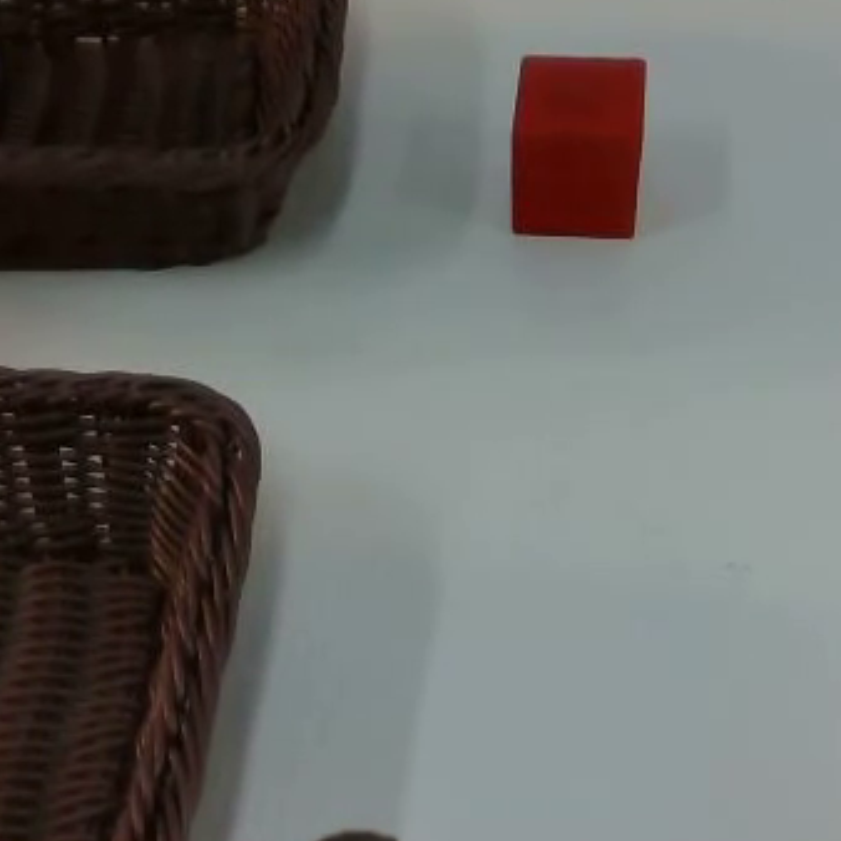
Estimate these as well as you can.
The red cube seen at <583, 105> — real length in cm?
Answer:
6.7
How wide should I open the fingers to get around the red cube seen at <583, 105> in cm?
Answer:
4.7
what depth is the red cube seen at <583, 105> at
Measure in cm.
Answer:
57.0
